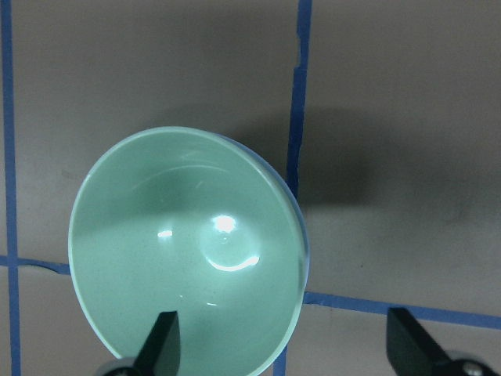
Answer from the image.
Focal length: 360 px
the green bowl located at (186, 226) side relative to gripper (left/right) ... Left.
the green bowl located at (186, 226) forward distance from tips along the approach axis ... 138 mm.
